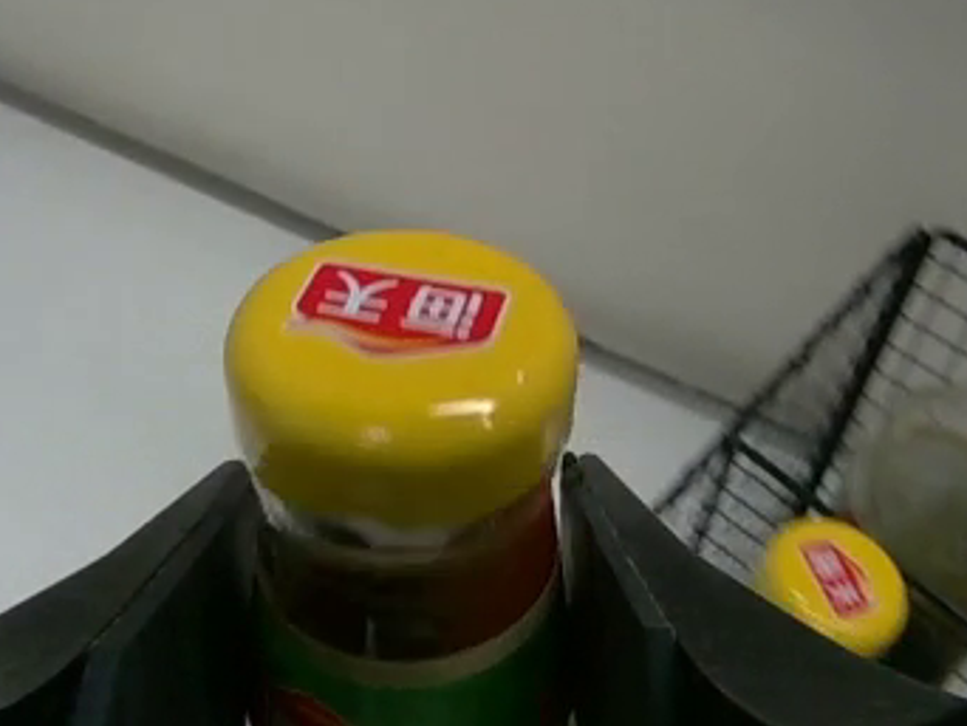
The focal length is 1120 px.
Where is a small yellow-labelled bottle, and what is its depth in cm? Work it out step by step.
Pixel: (829, 577)
Opposite edges: (773, 540), (905, 623)
Size in the image = sqrt((905 - 773)^2 + (623 - 540)^2) = 156 px
Actual size: about 3.3 cm
Depth = focal length * actual size / size in the image = 1120 * 3.3 / 156 = 23.7 cm
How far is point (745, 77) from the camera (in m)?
0.499
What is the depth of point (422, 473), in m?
0.095
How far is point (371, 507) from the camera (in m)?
0.098
